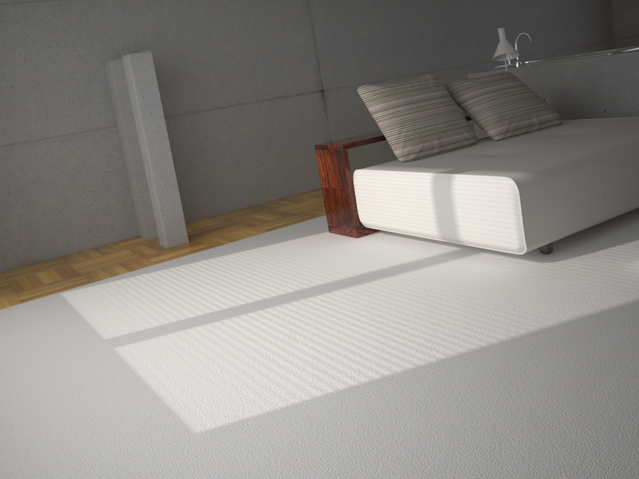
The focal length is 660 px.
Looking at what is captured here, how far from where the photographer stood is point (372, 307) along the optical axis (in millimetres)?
3483

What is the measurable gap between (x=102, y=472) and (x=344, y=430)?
0.85 metres

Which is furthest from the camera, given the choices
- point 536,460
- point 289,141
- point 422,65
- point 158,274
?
point 422,65

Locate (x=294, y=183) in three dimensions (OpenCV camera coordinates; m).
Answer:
(-0.28, -0.63, 7.35)

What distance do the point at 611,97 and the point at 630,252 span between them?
2817 mm

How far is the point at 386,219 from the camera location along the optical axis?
462 cm

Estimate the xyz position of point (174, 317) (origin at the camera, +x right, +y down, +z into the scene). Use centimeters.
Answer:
(-84, 44, 388)

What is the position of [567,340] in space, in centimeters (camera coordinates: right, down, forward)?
(102, 41, 273)

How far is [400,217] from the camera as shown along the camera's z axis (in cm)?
447

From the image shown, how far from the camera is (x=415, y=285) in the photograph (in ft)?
12.2

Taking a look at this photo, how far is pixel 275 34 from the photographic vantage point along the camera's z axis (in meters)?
7.01

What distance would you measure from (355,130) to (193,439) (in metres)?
5.65

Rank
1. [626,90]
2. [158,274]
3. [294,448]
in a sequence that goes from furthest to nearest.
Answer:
[626,90], [158,274], [294,448]

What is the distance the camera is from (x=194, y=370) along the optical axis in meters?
3.08

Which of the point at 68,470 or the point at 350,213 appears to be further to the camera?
the point at 350,213

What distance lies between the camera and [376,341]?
10.0 ft

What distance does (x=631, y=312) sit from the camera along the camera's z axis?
9.46 feet

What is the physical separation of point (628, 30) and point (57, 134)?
840cm

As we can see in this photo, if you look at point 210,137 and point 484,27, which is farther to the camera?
point 484,27

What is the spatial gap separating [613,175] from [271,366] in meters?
2.40

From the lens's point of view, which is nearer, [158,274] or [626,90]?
[158,274]

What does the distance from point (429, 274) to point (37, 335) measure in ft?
7.64

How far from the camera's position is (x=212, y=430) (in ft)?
8.28
